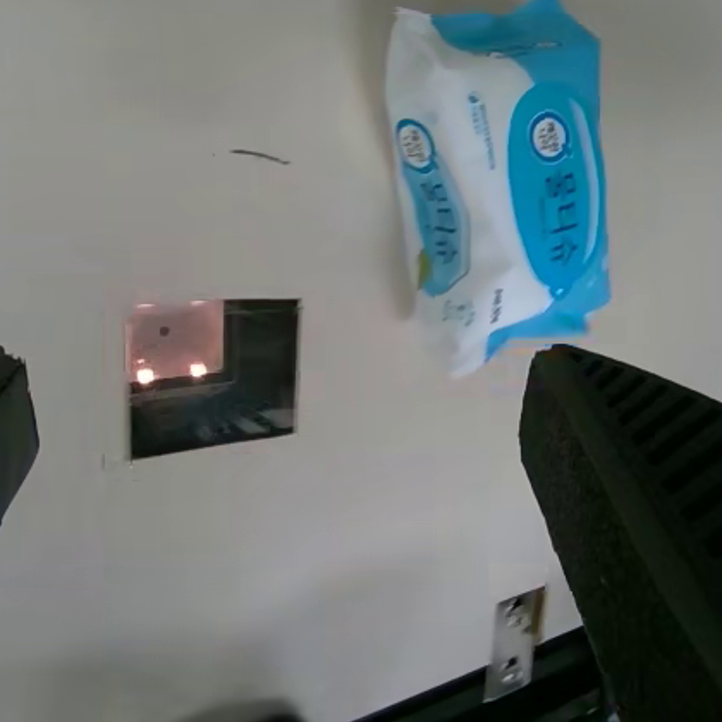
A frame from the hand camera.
(1) The pack: how wide?
Solution: 8.0 cm, roughly.
